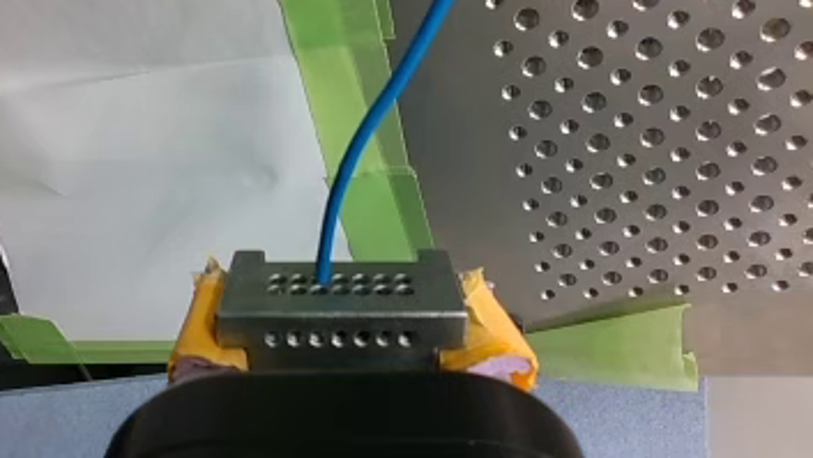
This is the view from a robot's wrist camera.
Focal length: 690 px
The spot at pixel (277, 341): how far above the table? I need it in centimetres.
Around 18.0 centimetres
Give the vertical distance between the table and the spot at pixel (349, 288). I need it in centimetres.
Around 17.0 centimetres
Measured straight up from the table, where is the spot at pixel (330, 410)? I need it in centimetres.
Around 20.8 centimetres
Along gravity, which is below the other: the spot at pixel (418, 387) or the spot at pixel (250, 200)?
The spot at pixel (250, 200)
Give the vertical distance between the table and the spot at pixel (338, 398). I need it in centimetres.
Around 20.6 centimetres
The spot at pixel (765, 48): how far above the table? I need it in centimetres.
Around 0.0 centimetres
